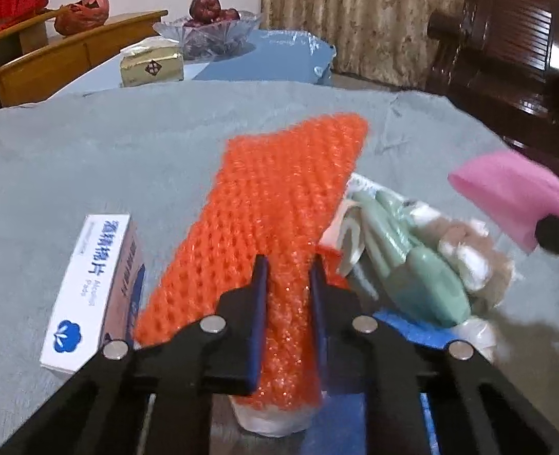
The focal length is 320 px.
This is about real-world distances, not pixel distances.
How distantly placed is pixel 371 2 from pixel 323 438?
2276 millimetres

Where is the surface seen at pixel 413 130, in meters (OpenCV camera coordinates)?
(0.167, -0.118, 0.356)

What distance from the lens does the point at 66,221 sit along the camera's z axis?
24.7 cm

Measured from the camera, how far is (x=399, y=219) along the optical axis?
0.683ft

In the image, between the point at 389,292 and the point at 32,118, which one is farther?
the point at 32,118

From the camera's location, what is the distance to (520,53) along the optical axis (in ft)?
3.662

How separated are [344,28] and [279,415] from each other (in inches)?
91.45

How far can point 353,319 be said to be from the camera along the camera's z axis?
85mm

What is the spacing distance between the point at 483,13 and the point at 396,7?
2.097 ft

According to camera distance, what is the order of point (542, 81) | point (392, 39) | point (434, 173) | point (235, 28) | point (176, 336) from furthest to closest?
point (392, 39)
point (542, 81)
point (235, 28)
point (434, 173)
point (176, 336)

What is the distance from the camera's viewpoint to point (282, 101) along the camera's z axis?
0.416 meters

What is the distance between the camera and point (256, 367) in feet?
0.232

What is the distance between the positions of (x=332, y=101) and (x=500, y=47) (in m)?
1.532

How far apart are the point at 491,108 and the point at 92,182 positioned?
1293 mm

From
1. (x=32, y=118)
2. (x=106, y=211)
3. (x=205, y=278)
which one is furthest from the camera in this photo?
(x=32, y=118)

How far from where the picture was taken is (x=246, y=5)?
77.54 inches

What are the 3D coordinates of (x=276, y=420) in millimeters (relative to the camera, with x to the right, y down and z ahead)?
(-2, 85, 121)

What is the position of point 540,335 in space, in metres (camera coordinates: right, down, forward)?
(0.182, 0.084, 0.157)

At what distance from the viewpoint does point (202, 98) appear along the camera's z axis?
427 mm

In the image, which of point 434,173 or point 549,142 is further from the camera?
point 549,142

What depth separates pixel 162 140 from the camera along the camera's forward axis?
345mm

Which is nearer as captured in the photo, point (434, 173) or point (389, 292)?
point (389, 292)

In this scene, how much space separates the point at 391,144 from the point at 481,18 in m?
1.605
